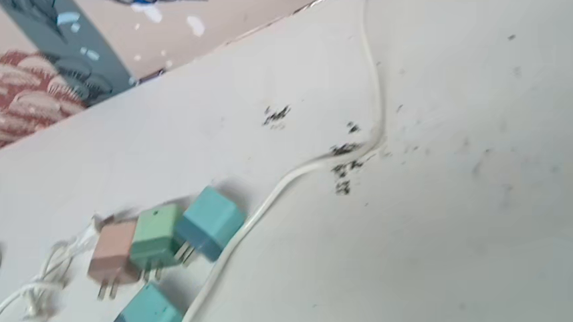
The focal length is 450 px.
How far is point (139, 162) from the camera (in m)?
0.49
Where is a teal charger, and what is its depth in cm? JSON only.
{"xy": [212, 220], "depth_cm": 36.4}
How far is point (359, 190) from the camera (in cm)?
35.0
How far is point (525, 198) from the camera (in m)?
0.29
